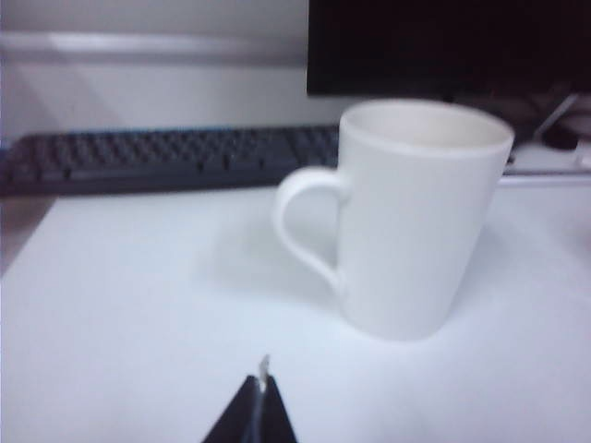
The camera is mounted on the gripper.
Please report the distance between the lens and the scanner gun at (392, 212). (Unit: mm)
Not in frame.
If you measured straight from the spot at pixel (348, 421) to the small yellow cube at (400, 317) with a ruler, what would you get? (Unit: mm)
Not in the image.
